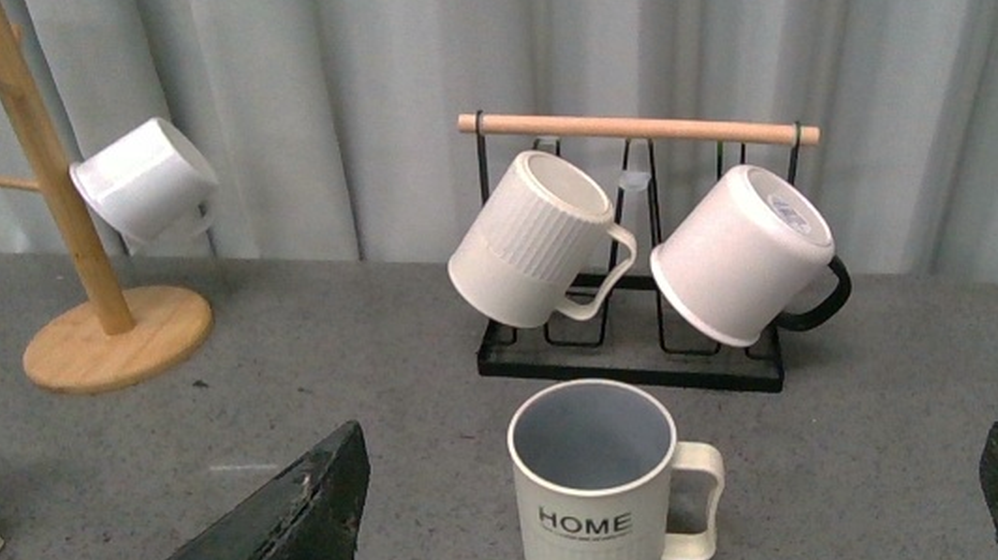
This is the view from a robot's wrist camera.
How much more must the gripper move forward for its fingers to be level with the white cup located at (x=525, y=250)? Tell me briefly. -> 0.349 m.
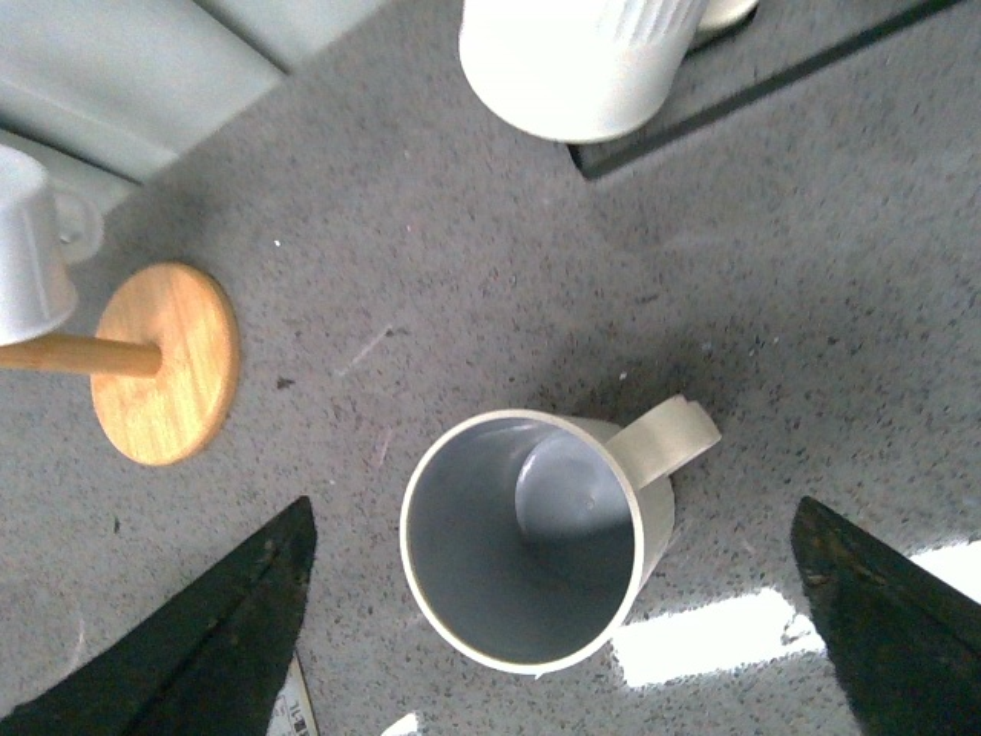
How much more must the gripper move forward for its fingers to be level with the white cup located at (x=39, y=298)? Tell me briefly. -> 0.183 m.
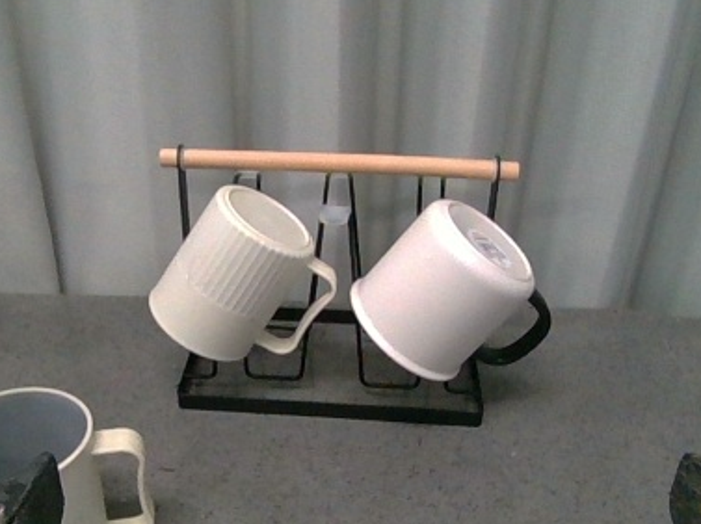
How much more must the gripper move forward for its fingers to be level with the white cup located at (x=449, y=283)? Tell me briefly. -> 0.324 m.
